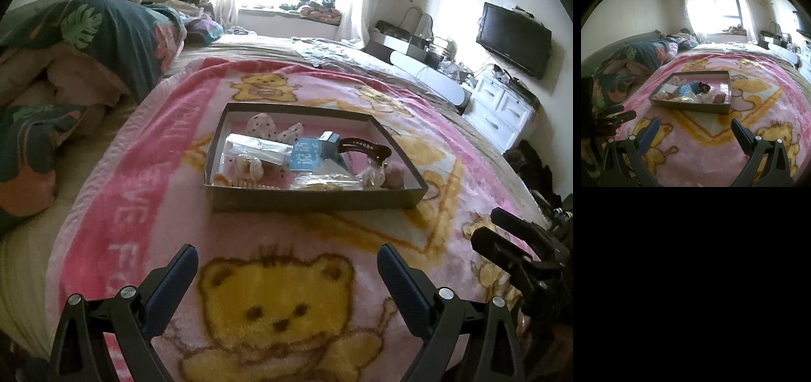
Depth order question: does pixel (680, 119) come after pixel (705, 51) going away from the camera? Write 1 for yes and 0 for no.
0
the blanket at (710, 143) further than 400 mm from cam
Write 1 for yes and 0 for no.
0
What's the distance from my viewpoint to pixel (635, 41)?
1164 mm
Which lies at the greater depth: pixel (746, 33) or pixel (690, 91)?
pixel (746, 33)
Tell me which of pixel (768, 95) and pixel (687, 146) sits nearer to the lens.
pixel (687, 146)
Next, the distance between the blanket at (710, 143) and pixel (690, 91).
231 mm
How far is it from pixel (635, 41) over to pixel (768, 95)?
1973 mm
